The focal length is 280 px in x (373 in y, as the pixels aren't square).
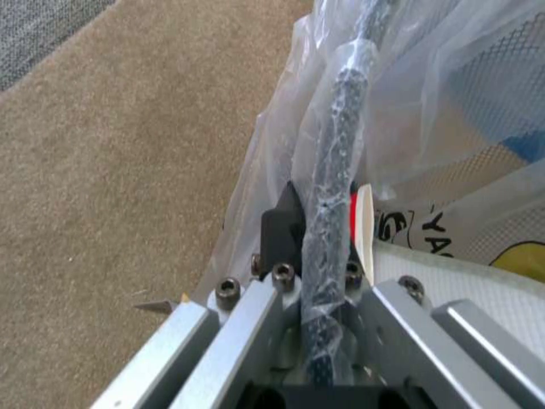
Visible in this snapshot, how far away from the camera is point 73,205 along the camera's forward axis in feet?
1.04

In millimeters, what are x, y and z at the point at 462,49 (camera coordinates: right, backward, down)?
(117, -167, -72)

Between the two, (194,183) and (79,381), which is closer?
(79,381)

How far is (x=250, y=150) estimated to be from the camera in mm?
398

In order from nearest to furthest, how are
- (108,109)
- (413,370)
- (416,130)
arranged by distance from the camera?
(413,370) < (416,130) < (108,109)

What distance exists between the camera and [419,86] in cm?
19.1

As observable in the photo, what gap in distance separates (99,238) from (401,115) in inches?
12.84

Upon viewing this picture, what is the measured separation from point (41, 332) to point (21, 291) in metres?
0.04

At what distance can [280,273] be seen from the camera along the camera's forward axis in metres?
0.10

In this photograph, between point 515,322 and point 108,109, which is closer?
point 515,322

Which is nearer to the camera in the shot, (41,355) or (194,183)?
(41,355)

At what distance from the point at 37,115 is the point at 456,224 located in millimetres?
460

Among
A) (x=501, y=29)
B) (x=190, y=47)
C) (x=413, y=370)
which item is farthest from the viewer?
(x=190, y=47)

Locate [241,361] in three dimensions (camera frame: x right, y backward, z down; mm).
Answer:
(-8, -69, 29)

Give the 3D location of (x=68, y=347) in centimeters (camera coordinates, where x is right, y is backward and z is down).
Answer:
(-20.9, -27.9, 10.9)

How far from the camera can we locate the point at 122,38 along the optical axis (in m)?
0.40

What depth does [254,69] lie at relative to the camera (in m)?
0.45

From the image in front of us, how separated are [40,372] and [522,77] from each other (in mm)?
428

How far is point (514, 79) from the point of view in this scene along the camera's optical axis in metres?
0.16

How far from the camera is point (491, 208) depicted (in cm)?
20.3

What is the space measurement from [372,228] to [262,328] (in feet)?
0.63

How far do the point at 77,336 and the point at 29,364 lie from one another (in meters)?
0.04

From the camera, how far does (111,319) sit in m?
0.30
